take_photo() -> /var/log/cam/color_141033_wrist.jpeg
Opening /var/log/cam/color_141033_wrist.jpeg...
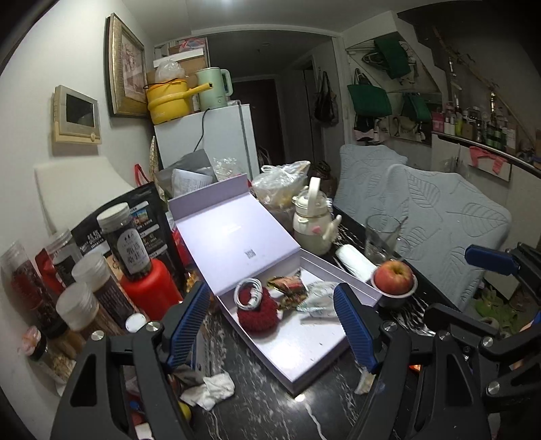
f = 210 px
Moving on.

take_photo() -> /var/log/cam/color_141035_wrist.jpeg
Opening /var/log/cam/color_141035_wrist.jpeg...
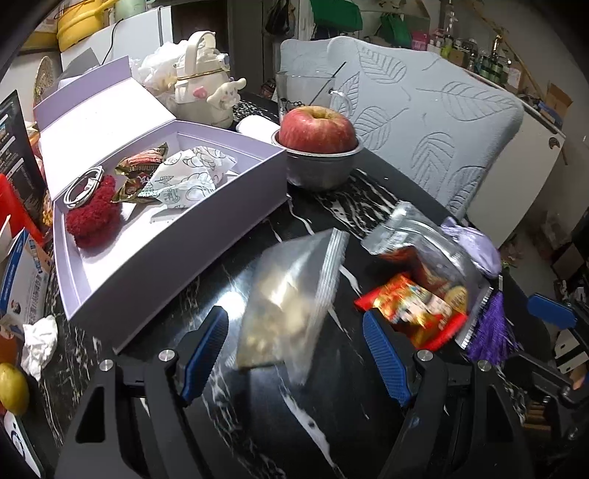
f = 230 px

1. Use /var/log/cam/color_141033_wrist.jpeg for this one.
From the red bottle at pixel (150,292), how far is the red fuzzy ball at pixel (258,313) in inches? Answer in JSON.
{"estimate_in": 7.3}
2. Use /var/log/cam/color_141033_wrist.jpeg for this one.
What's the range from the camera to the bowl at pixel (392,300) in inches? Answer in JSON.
{"estimate_in": 12.4}
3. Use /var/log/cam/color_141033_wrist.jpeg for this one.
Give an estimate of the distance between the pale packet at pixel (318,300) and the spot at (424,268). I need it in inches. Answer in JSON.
{"estimate_in": 14.7}
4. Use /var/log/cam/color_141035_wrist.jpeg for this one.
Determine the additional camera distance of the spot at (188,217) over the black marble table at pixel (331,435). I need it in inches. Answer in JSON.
{"estimate_in": 1.4}
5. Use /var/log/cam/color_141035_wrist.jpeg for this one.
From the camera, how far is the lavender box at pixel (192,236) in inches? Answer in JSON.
{"estimate_in": 5.8}
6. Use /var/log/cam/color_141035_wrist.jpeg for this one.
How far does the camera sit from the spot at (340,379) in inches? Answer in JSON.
{"estimate_in": 5.0}
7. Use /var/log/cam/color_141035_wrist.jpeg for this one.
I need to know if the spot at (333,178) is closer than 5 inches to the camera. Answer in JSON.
{"estimate": false}
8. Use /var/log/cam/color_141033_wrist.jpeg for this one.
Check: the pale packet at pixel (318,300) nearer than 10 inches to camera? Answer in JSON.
{"estimate": false}
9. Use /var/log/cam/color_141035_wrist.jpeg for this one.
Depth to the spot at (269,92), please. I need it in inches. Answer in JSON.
{"estimate_in": 77.2}
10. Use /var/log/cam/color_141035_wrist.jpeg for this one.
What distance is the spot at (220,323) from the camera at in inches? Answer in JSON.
{"estimate_in": 4.0}
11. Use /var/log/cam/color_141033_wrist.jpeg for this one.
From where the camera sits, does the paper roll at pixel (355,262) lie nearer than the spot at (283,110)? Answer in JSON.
{"estimate": true}
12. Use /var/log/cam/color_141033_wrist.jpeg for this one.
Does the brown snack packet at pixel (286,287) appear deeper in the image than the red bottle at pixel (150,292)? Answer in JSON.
{"estimate": true}
